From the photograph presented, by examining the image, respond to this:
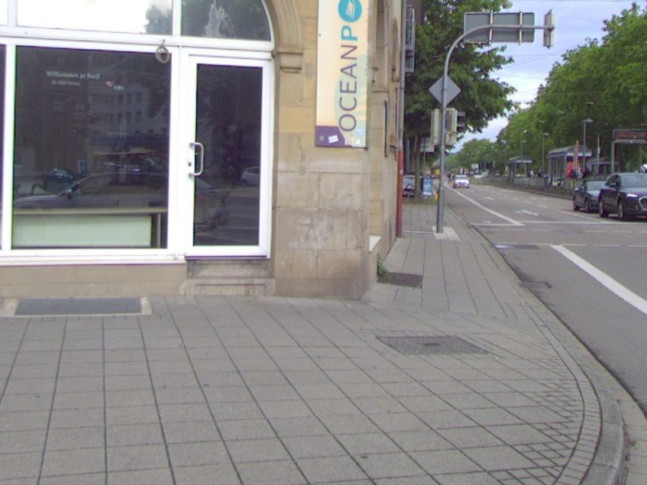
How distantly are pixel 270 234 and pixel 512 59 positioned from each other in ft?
107

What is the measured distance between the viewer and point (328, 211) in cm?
789

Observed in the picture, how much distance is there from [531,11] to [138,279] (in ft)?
49.3

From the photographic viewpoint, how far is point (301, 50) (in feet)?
24.8

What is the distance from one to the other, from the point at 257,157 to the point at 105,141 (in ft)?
16.4

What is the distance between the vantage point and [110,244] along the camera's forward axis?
766 cm

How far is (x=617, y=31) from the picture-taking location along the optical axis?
7279 cm

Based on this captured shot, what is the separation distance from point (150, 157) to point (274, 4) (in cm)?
196

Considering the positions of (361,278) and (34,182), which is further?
(34,182)

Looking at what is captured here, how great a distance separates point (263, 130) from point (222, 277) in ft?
5.00

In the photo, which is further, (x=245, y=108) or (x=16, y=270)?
(x=245, y=108)

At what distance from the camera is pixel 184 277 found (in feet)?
24.6

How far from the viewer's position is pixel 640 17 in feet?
229

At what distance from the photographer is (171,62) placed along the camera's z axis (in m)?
7.48

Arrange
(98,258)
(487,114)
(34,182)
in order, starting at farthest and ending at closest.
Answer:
(487,114)
(34,182)
(98,258)

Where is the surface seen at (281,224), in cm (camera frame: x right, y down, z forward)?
(-43, -18, 775)

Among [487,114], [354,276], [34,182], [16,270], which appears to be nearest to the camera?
[16,270]

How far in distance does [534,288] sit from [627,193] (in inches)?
644

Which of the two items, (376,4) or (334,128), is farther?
(376,4)

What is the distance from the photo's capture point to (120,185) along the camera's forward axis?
12.0m

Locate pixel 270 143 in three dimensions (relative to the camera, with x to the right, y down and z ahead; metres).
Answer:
(-0.56, -1.00, 7.89)

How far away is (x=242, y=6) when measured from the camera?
7648 millimetres

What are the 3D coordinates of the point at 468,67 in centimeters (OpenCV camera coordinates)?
(694, -810, 3631)
